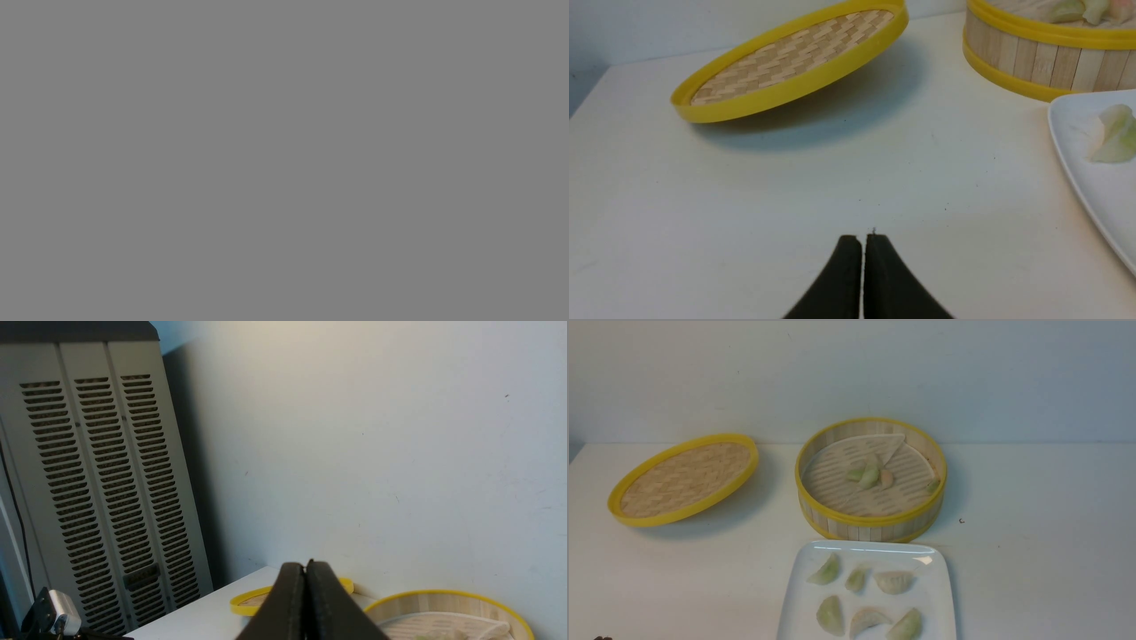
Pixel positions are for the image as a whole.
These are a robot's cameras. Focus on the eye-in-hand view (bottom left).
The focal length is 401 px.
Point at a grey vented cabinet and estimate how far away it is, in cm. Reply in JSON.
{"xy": [97, 489], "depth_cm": 105.8}
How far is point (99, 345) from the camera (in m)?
1.057
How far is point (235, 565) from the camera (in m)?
1.284
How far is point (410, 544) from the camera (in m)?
0.760
